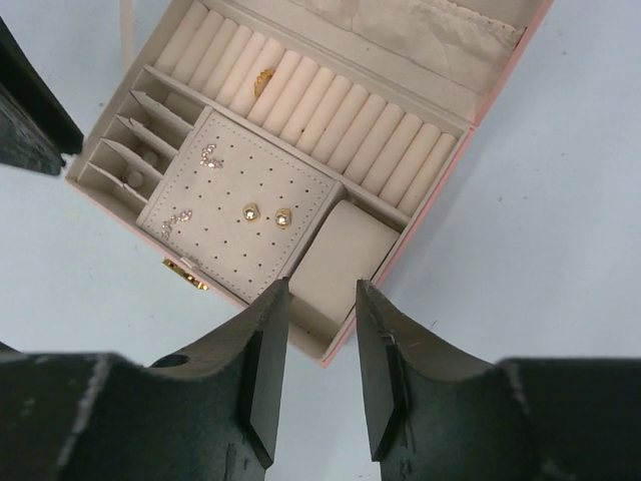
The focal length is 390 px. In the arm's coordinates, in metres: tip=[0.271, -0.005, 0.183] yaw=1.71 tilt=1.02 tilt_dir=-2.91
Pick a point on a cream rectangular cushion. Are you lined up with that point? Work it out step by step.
Cream rectangular cushion: at (353, 243)
Where the gripper would land if lowered vertically: (347, 290)
Offset right in the picture ≈ 0.004 m
Offset up in the picture ≈ 0.029 m
Picture right, in the arm's axes = (cos(yaw), sin(yaw)) = (cos(1.71), sin(1.71)) = (-0.139, 0.990)
Picture up, in the arm's axes = (-sin(yaw), cos(yaw)) = (-0.990, -0.139)
Move = offset right × picture right + offset up × picture up = 0.004 × (-0.139, 0.990) + 0.029 × (-0.990, -0.139) = (-0.029, 0.000) m
New position = tip + move = (0.271, -0.005) + (-0.029, 0.000) = (0.242, -0.005) m
Length of the move = √((-0.029)² + 0.000²) = 0.029 m
Lined up (within 0.02 m)? 0.029 ≥ 0.02, so no
